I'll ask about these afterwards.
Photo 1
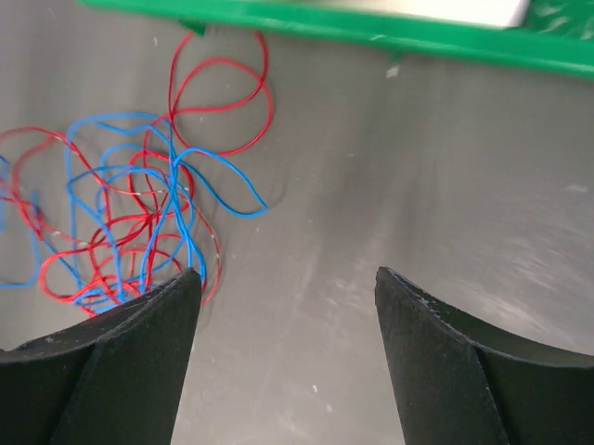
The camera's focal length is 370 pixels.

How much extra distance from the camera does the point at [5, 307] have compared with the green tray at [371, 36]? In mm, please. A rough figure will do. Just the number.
217
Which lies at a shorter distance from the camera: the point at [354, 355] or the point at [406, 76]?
point at [406, 76]
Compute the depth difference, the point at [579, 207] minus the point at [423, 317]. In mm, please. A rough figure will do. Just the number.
86
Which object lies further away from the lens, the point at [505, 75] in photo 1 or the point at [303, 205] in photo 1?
point at [303, 205] in photo 1
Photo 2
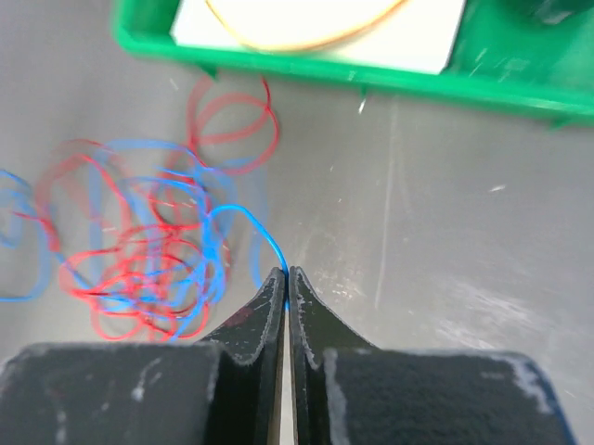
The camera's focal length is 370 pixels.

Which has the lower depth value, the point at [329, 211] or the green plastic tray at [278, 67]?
green plastic tray at [278, 67]
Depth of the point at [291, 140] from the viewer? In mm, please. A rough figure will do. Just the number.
292
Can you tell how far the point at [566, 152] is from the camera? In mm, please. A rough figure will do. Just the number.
239
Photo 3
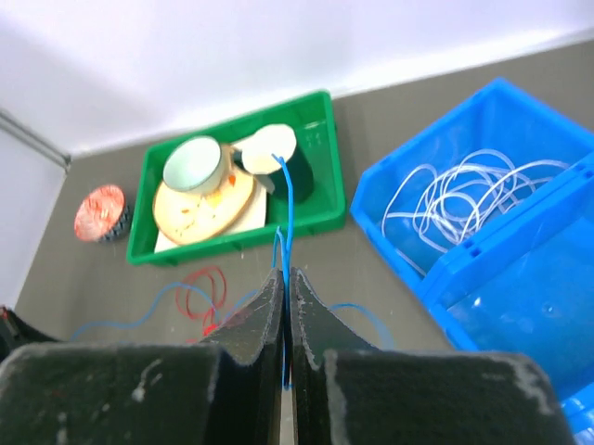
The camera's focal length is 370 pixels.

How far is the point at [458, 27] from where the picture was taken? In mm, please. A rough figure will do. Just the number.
570
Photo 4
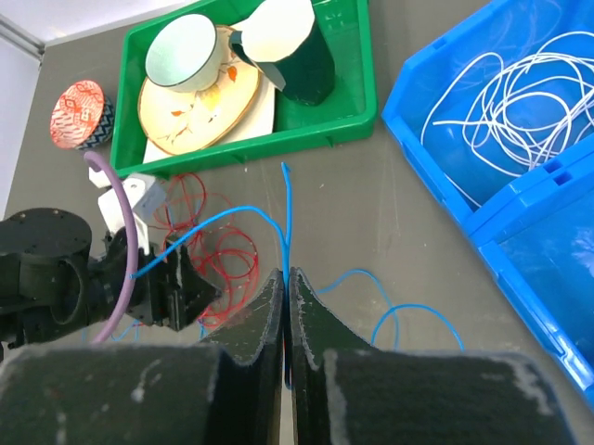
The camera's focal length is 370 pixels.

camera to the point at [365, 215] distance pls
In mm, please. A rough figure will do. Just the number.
417
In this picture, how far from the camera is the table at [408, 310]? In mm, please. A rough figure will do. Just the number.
378
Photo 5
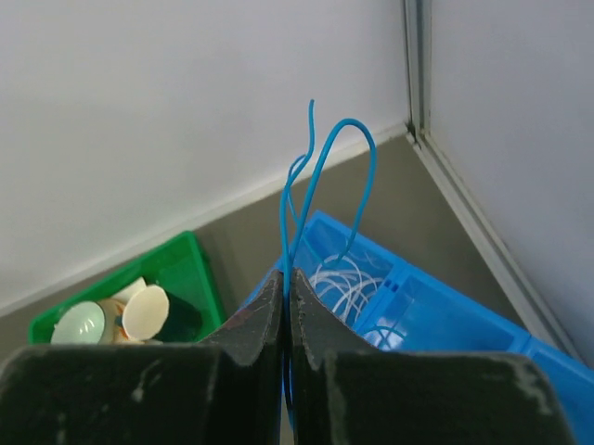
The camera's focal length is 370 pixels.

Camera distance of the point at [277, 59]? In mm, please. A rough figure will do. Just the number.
524
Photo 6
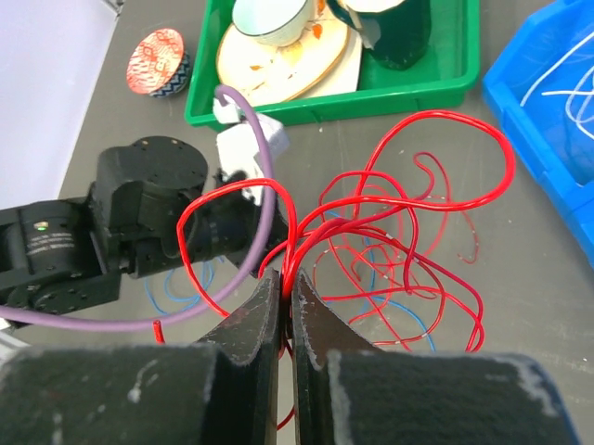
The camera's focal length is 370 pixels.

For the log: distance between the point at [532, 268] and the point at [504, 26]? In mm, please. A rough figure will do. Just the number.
283
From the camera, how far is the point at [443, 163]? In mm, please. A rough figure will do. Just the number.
406
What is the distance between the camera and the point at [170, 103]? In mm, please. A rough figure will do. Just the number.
619
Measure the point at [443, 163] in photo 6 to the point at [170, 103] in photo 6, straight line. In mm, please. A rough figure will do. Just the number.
458
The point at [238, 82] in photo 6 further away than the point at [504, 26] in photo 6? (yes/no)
Yes
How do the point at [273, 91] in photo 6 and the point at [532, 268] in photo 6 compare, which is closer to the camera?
point at [532, 268] in photo 6
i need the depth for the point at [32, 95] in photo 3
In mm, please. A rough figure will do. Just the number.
755
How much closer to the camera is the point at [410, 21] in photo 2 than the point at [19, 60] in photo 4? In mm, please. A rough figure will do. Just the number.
522
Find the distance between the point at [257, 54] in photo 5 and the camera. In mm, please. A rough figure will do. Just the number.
509
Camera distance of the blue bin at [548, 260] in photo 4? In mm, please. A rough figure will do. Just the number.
339
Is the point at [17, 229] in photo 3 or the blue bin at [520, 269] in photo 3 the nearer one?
blue bin at [520, 269] in photo 3
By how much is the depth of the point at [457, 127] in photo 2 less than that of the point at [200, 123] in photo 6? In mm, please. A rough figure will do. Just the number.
237
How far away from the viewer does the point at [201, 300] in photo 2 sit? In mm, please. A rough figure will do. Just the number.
313
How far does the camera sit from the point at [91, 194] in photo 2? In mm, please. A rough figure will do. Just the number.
346
